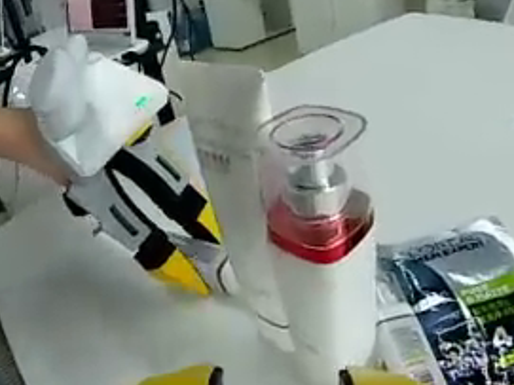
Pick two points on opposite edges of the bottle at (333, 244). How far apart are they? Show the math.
Physical size ≈ 4.1 cm
Opposite edges: (272, 250), (372, 241)
Apparent size = √((372 - 272)² + (250 - 241)²) = 100 px
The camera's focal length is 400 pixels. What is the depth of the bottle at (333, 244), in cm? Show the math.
Depth = focal length · physical size / apparent size = 400 · 4.1 / 100 = 16.4 cm
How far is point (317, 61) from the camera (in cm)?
74.1
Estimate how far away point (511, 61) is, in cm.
62.5
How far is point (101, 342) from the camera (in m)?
0.273
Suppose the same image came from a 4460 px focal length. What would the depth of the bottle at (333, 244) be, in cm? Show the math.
Depth = focal length · physical size / apparent size = 4460 · 4.1 / 100 = 182.9 cm
